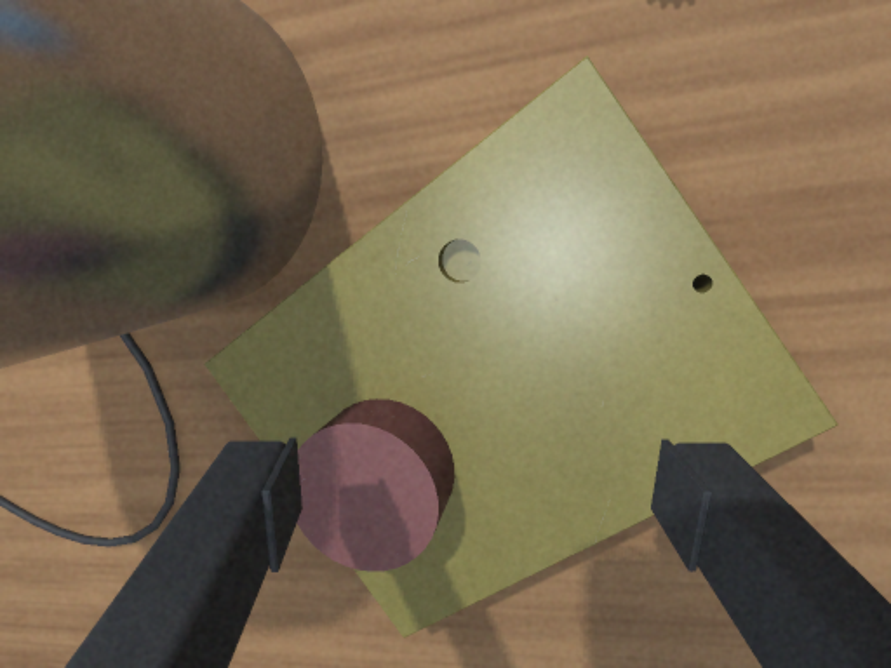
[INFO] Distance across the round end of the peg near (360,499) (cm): 4.6
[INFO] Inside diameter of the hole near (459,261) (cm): 1.3
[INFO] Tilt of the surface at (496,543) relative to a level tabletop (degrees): 0
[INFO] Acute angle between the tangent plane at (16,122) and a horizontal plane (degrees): 89
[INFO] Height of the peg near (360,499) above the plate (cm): 2.2
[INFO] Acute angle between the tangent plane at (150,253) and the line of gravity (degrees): 1
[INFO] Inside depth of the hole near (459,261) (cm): 0.5
